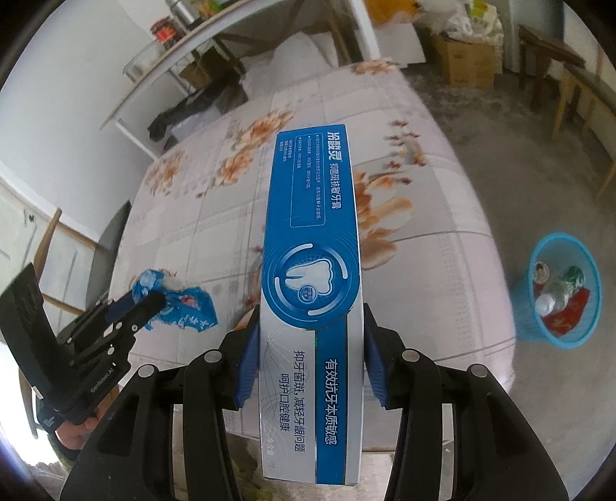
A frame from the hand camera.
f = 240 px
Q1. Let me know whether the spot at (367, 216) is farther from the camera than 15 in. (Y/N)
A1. N

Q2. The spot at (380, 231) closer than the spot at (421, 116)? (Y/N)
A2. Y

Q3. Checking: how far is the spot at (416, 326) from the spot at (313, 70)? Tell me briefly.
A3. Best guess: 51.1 in.

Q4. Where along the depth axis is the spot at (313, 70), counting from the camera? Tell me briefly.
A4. Estimated at 37.9 in.

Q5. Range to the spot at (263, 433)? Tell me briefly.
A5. The spot at (263, 433) sits about 3.3 in away.

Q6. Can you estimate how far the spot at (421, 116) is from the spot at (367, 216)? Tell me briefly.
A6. About 7.5 in, straight-line.

